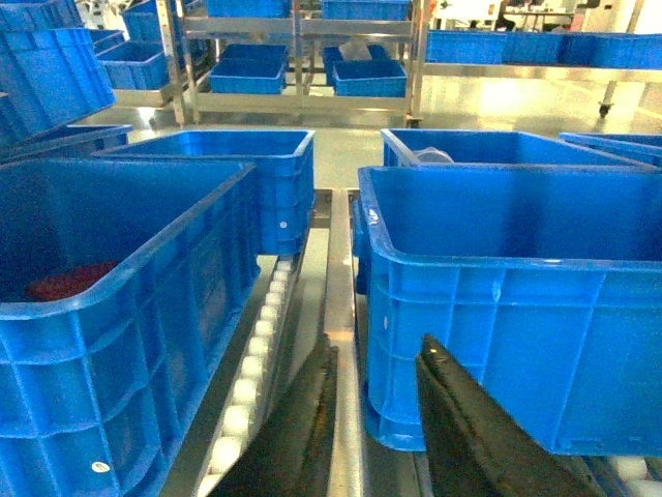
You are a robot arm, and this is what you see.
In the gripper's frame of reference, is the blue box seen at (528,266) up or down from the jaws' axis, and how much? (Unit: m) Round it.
0.07 down

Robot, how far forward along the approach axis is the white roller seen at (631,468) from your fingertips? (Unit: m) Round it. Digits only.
0.12

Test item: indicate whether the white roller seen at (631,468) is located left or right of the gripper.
right

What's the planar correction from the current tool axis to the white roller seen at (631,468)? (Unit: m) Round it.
0.22 right and 0.24 down

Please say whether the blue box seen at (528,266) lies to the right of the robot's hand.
yes

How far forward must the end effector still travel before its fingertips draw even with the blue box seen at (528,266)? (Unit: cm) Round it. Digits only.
14

